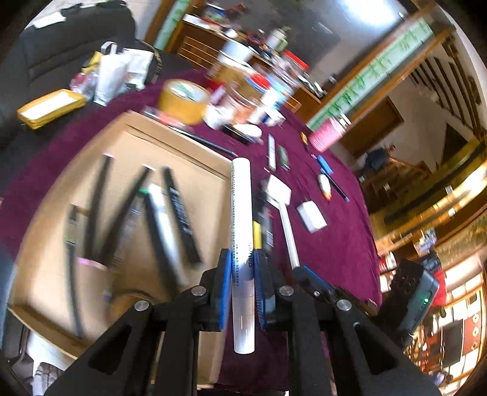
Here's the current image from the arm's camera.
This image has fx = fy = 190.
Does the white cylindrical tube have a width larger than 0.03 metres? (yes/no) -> No
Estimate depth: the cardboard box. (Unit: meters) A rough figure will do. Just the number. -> 0.27
